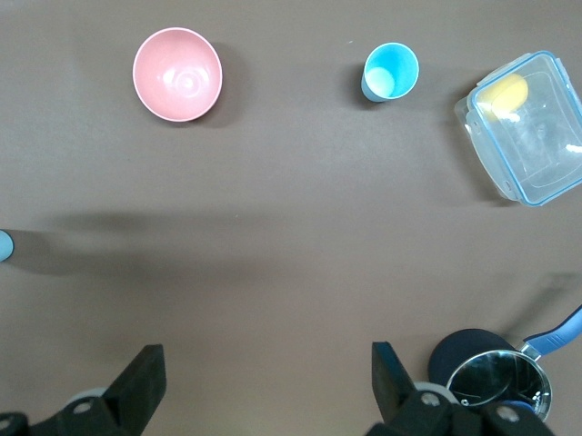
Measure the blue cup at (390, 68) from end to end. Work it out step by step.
Physical span: about 8.9 cm
Opposite edges: (390, 43), (390, 99)
Span in pixels = 99 - 43 = 56 px
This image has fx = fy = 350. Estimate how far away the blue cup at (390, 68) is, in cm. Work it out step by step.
Depth = focal length * physical span / span in pixels = 350 * 8.9 / 56 = 55.6 cm
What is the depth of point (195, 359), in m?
0.648
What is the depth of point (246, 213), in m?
0.605
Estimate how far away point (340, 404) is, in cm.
65.9
